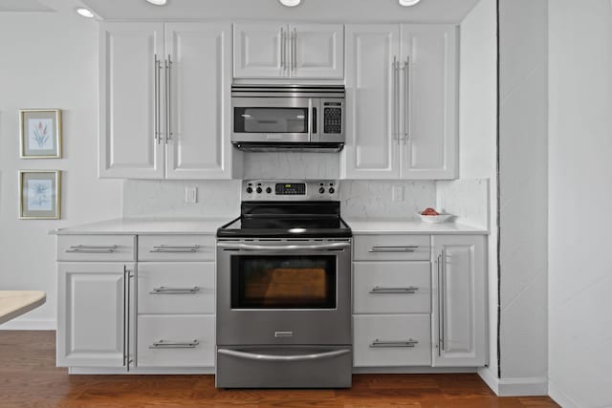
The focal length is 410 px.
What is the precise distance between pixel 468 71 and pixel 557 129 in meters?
0.69

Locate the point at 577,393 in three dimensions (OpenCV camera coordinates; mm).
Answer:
(1323, 924, 2021)

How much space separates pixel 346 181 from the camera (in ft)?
10.2

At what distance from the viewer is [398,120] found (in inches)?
107

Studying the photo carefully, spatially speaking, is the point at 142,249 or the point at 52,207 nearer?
the point at 142,249

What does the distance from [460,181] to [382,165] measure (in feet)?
1.68

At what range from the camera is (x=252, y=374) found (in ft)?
7.59

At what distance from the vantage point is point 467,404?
2.17 metres

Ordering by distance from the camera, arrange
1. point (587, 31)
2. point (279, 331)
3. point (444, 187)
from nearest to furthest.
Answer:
point (587, 31) → point (279, 331) → point (444, 187)

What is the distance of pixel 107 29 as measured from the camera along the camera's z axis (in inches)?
105

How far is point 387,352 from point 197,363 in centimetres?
110

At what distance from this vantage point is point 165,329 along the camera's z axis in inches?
93.4

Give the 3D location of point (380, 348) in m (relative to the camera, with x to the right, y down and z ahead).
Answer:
(0.43, 0.84, 2.40)

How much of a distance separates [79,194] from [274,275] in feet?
6.01

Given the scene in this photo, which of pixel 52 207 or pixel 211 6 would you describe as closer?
pixel 211 6

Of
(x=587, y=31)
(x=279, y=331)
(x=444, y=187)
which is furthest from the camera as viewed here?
(x=444, y=187)

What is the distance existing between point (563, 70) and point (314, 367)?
204 cm

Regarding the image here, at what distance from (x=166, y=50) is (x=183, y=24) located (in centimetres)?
20

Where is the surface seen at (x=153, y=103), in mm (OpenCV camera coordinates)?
(-992, -653, 2693)

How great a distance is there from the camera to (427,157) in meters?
2.75

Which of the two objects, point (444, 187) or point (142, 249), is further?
point (444, 187)

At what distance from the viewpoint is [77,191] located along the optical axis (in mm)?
3168

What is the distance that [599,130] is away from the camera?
1.84 metres
